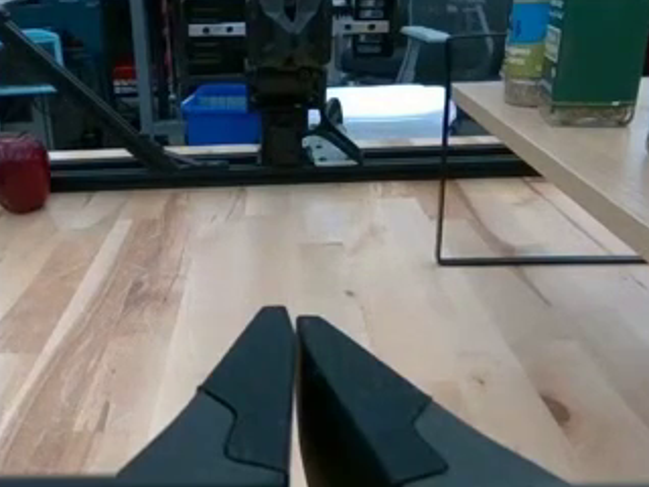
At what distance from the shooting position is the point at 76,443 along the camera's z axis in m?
0.348

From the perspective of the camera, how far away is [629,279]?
54.6cm

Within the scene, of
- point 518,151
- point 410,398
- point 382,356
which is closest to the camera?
point 410,398

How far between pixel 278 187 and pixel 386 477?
69.3cm

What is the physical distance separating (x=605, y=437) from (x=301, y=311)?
0.209 meters

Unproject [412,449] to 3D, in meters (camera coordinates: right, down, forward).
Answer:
(0.008, 0.020, 0.066)

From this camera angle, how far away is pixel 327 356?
88mm

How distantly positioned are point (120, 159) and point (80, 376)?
0.447m

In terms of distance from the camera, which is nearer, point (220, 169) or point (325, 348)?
point (325, 348)

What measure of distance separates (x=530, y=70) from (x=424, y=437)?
1.289 ft

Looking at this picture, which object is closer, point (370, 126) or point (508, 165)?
point (508, 165)

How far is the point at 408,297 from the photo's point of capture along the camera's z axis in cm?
51.1

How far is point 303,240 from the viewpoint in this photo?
0.608m

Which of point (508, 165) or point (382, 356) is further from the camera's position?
point (508, 165)

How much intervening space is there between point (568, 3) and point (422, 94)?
5.361 feet

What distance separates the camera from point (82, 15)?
2.346 m

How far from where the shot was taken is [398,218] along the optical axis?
66.2cm

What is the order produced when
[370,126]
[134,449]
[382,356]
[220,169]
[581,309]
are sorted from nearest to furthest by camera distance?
[134,449] < [382,356] < [581,309] < [220,169] < [370,126]

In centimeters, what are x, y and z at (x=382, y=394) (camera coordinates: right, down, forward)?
(0.6, 1.7, 7.7)

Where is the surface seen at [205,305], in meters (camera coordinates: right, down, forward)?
(-0.091, 0.047, 0.496)

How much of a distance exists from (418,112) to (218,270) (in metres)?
1.320

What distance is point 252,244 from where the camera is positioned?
0.602m

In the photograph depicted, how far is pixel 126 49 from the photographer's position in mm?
2580
